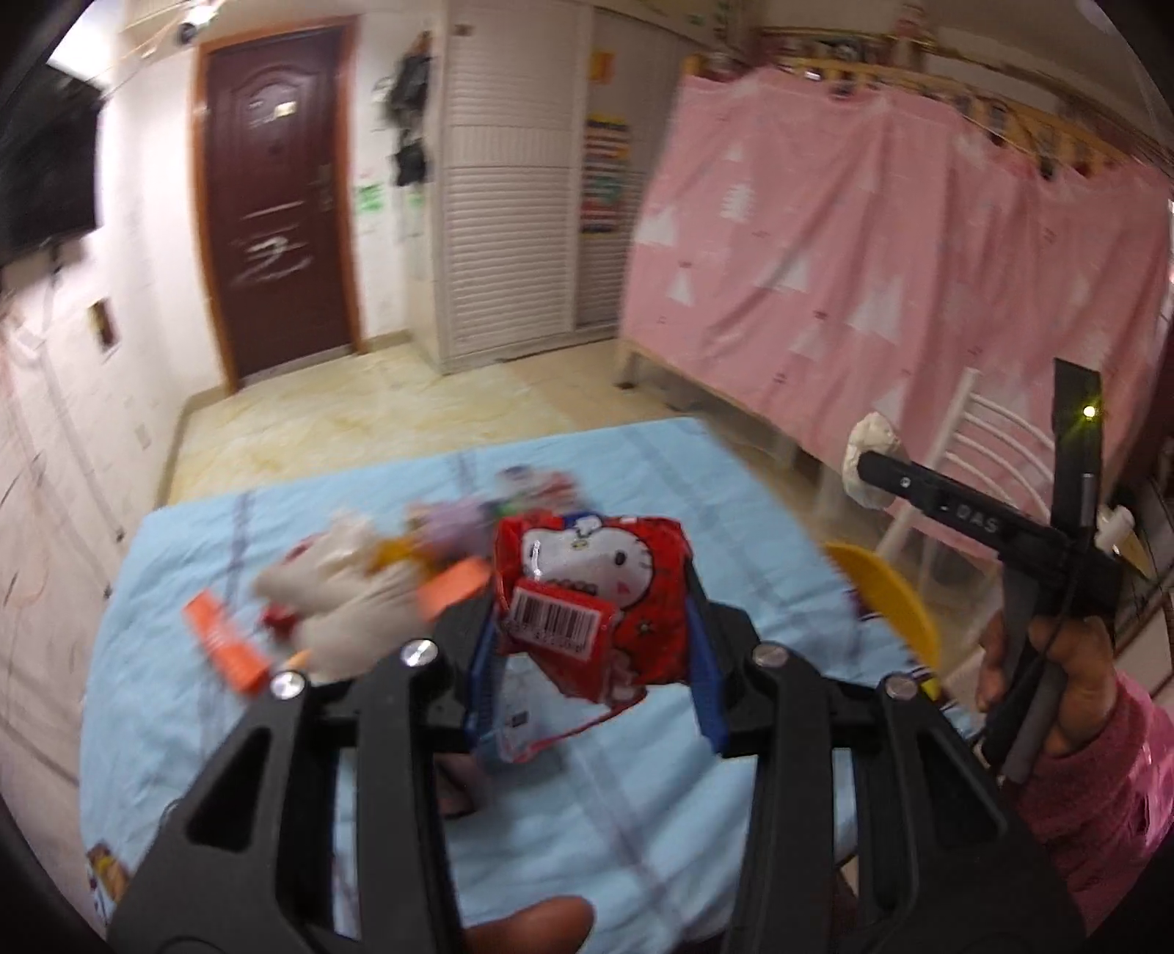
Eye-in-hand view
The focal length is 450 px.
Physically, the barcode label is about 20 mm in length.
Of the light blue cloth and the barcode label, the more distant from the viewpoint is the light blue cloth.
